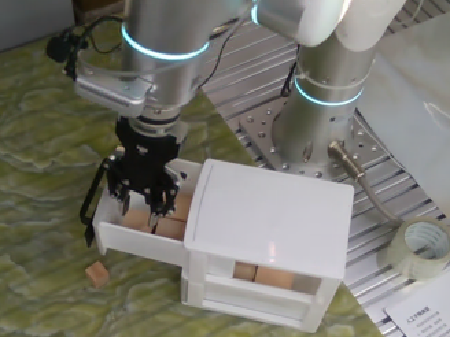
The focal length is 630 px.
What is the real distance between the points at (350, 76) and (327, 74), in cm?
3.9
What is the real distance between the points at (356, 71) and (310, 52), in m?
0.082
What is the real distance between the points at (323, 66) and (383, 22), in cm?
11.7
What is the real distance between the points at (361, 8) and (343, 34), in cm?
5.8
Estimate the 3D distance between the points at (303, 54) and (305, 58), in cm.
0.8
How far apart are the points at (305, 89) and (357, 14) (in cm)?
20.0
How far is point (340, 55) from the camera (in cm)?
101.6
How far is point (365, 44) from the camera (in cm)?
100.1
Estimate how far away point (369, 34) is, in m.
0.983
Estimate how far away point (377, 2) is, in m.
0.923
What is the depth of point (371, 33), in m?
0.981
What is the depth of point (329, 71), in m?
1.051
